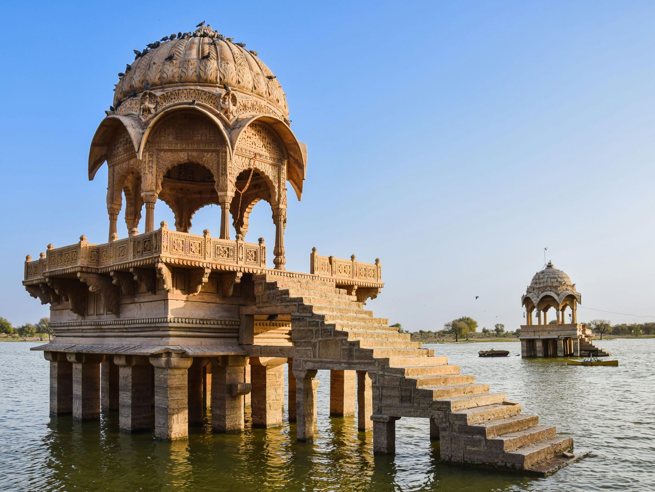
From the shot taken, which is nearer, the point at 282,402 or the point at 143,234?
the point at 143,234

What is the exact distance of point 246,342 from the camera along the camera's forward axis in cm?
1676

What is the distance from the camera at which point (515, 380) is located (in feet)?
122

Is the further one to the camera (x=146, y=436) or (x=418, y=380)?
(x=146, y=436)

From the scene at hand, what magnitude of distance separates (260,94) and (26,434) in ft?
38.1

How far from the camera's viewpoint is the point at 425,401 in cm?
1229

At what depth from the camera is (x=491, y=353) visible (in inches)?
2909

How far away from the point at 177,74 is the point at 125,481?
11066 mm

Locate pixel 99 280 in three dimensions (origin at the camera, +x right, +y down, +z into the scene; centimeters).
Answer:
(-595, 90, 1699)

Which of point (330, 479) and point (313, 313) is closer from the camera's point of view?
point (330, 479)

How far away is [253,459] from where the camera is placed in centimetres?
1374

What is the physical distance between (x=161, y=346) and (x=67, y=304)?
6.43 metres

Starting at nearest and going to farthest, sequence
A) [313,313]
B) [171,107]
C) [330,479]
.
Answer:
1. [330,479]
2. [313,313]
3. [171,107]

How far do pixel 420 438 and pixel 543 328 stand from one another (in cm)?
4644

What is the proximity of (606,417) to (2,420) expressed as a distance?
19.7m

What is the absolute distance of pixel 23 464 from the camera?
1426 centimetres

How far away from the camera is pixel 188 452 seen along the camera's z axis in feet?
47.3

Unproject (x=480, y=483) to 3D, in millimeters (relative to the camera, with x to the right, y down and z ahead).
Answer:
(2554, 3953, 10830)

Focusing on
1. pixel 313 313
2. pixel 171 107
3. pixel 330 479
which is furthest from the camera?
pixel 171 107

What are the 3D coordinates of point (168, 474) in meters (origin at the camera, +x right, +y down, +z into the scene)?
(-3.07, 4.43, 12.63)

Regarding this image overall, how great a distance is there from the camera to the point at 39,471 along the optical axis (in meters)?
13.5

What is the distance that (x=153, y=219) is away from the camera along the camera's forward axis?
17.6m

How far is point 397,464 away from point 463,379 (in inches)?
96.0
